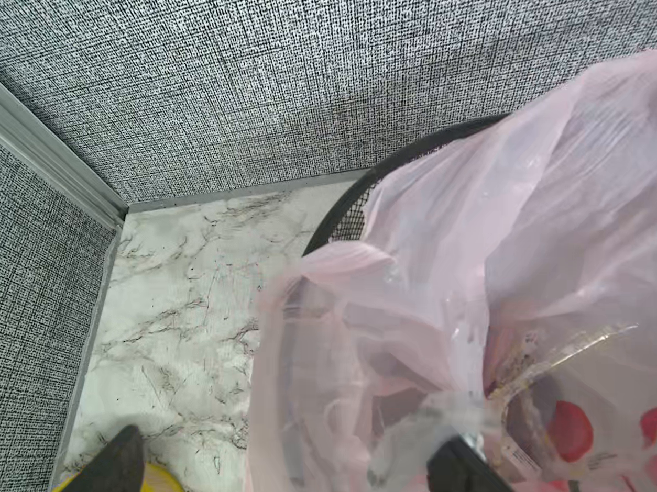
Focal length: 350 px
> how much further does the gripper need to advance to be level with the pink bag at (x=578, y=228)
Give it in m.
0.110 m more.
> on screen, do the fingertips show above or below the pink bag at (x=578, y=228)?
In the shot, the fingertips are below the pink bag at (x=578, y=228).
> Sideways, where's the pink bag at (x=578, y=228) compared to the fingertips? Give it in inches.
6.4 in right, more or less.
